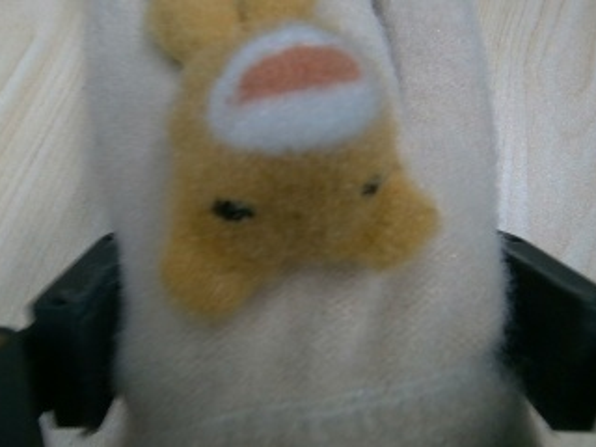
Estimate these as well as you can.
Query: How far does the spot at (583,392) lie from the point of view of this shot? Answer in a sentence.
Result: Along the camera's viewing axis, the spot at (583,392) is 6.9 centimeters out.
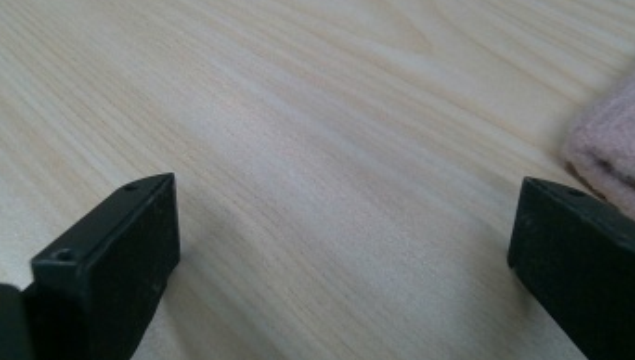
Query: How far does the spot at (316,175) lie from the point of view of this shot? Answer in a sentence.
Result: Along the camera's viewing axis, the spot at (316,175) is 11.2 centimeters out.
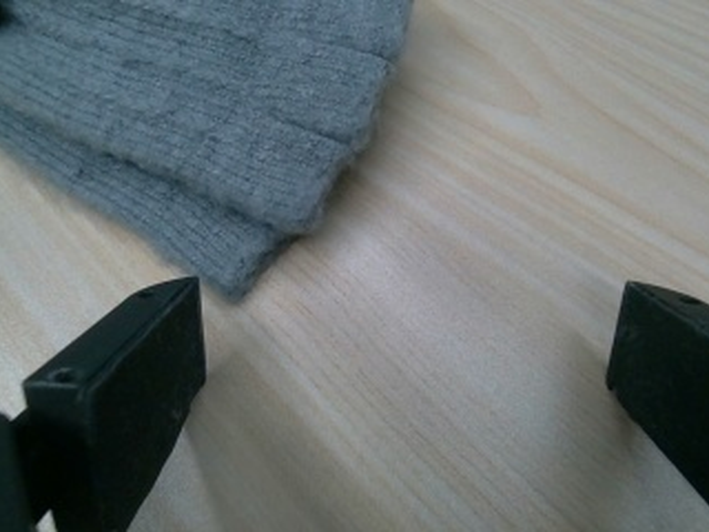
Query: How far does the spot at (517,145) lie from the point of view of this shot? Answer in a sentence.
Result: Along the camera's viewing axis, the spot at (517,145) is 13.1 centimeters out.
